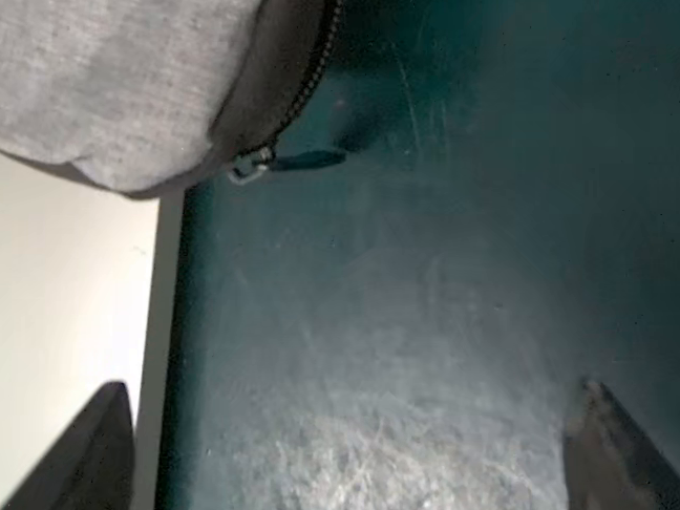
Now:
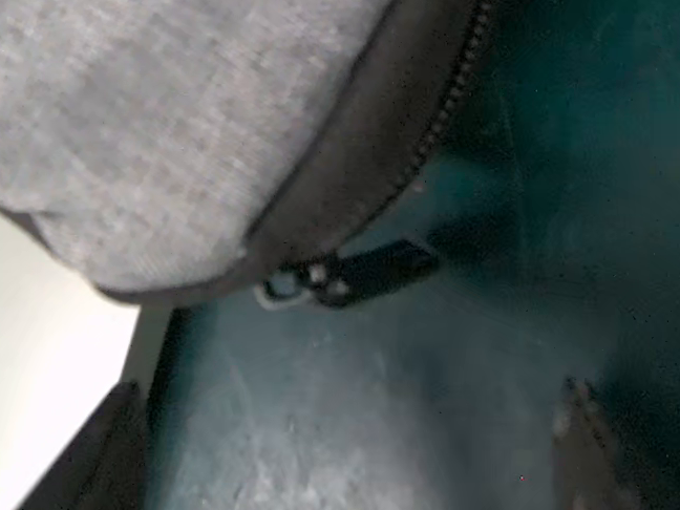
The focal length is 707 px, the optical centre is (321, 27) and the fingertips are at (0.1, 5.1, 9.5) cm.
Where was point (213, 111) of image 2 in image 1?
[173, 61]
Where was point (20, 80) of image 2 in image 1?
[47, 80]
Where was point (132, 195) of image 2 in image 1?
[134, 125]
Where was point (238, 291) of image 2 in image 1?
[215, 173]
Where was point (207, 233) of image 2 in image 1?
[184, 136]
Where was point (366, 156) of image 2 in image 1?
[276, 68]
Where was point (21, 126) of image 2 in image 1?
[54, 109]
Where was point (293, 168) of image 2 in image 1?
[230, 85]
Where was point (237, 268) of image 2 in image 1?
[209, 156]
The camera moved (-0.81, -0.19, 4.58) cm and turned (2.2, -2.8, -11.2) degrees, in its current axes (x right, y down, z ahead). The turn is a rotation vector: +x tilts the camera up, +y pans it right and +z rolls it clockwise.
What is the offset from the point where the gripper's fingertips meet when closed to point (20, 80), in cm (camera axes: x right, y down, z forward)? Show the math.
In image 1: (47, 80)
Lens distortion: small
Corrected for the turn = (47, 80) rotated by (-2.2, 2.8, 11.2) degrees = (78, 56)
Disparity in x = 78 - 20 = 58 px
Pixels from centre = 78 - 321 = -243 px
Depth = (focal length * move right - pixels from centre * move ahead) / disparity = (707 * (-0.81) - (-243) * 4.58) / 58 = (-572.67 - (-1112.94)) / 58 = 540.27 / 58 = 9.3 cm
Right of the camera = (x - centre x) * depth / focal length = (20 - 321) * 9.3 / 707 = -4.0 cm
Down from the camera = (y - centre y) * depth / focal length = (80 - 27) * 9.3 / 707 = 0.7 cm
From the fingertips = (right, down, depth) - fingertips = (-4.0, 0.7, 9.3) - (0.1, 5.1, 9.5) = (-4.1, -4.4, -0.2) cm
Is that point where the fingertips would close? no
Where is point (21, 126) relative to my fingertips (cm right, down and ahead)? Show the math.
In image 1: (54, 109)
Lens distortion: small
Corrected for the turn = (54, 109) rotated by (-2.2, 2.8, 11.2) degrees = (78, 85)
Disparity in x = 78 - 21 = 57 px
Pixels from centre = 78 - 321 = -243 px
Depth = (focal length * move right - pixels from centre * move ahead) / disparity = (707 * (-0.81) - (-243) * 4.58) / 57 = (-572.67 - (-1112.94)) / 57 = 540.27 / 57 = 9.5 cm
Right of the camera = (x - centre x) * depth / focal length = (21 - 321) * 9.5 / 707 = -4.0 cm
Down from the camera = (y - centre y) * depth / focal length = (126 - 27) * 9.5 / 707 = 1.3 cm
From the fingertips = (right, down, depth) - fingertips = (-4.0, 1.3, 9.5) - (0.1, 5.1, 9.5) = (-4.1, -3.8, 0.0) cm
Is that point where the fingertips would close? no
